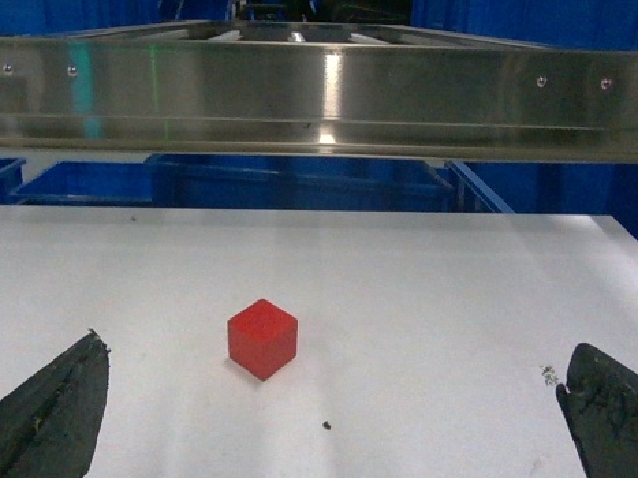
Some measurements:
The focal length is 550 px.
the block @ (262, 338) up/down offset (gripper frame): 17.0 cm down
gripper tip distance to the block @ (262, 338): 26.6 cm
